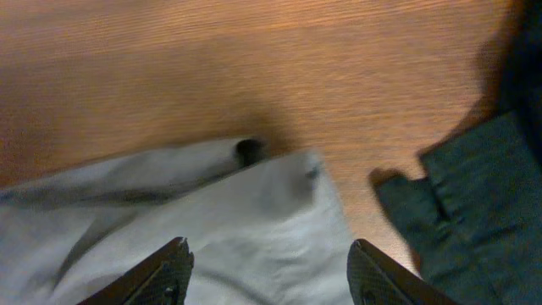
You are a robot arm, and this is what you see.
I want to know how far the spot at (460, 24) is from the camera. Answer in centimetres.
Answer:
19.4 centimeters.
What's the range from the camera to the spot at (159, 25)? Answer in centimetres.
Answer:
22.4 centimeters.
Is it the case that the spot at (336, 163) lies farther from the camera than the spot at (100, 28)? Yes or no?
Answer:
No.
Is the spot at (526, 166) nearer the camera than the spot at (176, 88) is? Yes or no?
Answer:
Yes.
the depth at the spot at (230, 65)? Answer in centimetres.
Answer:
21.5 centimeters.
